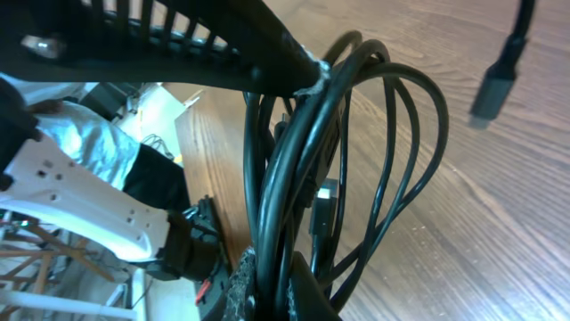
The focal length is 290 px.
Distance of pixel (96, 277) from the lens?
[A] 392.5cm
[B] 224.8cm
B
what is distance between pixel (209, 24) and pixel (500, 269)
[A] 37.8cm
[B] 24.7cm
A
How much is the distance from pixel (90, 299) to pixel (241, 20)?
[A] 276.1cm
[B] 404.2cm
A
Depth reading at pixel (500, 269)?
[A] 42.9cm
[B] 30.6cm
B
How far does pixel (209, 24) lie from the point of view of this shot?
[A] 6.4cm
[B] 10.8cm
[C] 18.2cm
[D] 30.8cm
A
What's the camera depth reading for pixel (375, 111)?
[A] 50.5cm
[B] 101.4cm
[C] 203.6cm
A
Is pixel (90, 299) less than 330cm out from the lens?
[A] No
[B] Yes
B
